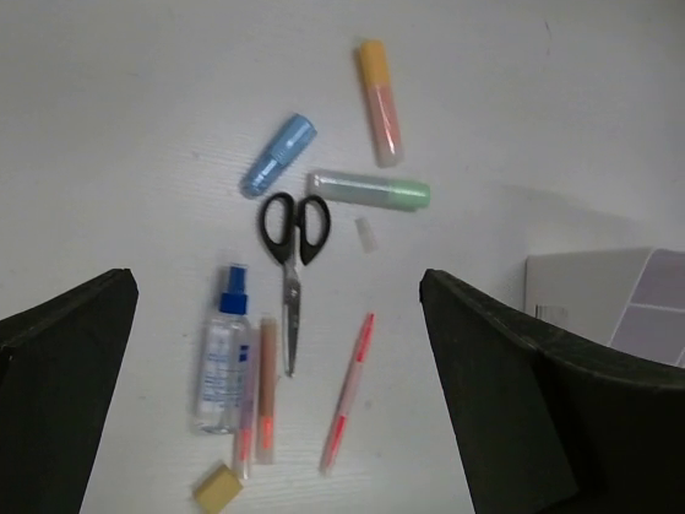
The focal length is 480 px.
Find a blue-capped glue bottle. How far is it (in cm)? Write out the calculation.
Position in the image: (226, 336)
Opposite edges: (215, 433), (235, 265)
Span in pixels = sqrt((235 - 215)^2 + (433 - 265)^2) = 169 px
Real span: about 13.5 cm
Depth = focal length * real span / span in pixels = 480 * 13.5 / 169 = 38.3 cm
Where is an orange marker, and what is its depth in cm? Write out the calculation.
Position in the image: (266, 388)
Opposite edges: (265, 463), (269, 318)
Span in pixels = sqrt((269 - 265)^2 + (463 - 318)^2) = 145 px
Real span: about 12.0 cm
Depth = focal length * real span / span in pixels = 480 * 12.0 / 145 = 39.7 cm
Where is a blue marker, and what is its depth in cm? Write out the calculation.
Position in the image: (297, 133)
Opposite edges: (245, 194), (308, 120)
Span in pixels = sqrt((308 - 245)^2 + (194 - 120)^2) = 97 px
Real span: about 8.5 cm
Depth = focal length * real span / span in pixels = 480 * 8.5 / 97 = 42.1 cm
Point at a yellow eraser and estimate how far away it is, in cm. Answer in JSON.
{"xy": [223, 486], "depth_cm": 37.7}
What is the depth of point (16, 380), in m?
0.087
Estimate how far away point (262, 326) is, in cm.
40.5
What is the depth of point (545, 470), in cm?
7.8
